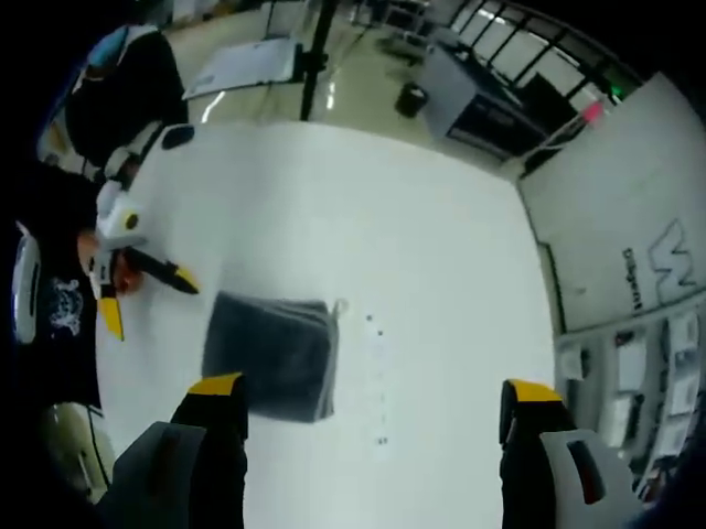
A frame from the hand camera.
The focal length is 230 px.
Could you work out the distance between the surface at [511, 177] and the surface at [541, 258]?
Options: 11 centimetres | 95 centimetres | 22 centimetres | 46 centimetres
95 centimetres

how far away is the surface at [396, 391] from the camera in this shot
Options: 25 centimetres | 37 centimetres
37 centimetres

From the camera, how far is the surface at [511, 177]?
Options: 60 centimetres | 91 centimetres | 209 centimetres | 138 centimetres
209 centimetres

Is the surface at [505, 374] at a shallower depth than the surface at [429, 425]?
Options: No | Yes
No

